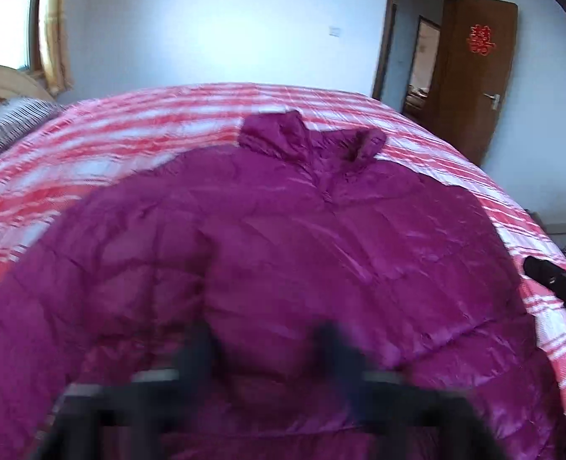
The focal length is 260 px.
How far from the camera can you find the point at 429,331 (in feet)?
0.49

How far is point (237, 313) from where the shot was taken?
142mm

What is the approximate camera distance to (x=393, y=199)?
27.4 centimetres

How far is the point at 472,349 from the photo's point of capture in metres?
0.14

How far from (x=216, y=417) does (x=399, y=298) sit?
146 mm

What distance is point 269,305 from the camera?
152 millimetres

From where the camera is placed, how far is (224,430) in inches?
3.95

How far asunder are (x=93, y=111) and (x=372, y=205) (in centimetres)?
104.9

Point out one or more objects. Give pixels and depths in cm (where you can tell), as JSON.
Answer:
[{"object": "jacket", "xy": [412, 255], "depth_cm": 20.2}, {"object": "wall", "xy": [223, 29]}]

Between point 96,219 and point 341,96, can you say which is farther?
point 341,96

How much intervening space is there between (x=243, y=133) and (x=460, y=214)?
0.989 ft

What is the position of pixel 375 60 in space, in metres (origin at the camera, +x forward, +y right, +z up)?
(1.885, 0.855, 1.571)

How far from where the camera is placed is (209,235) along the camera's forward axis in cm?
18.5

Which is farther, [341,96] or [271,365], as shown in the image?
[341,96]

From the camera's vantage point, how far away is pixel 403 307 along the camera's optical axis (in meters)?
0.17

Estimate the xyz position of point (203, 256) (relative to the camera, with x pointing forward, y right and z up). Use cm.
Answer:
(16.9, -5.4, -1.7)

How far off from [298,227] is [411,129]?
0.74 m

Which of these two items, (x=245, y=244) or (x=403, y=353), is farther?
(x=245, y=244)
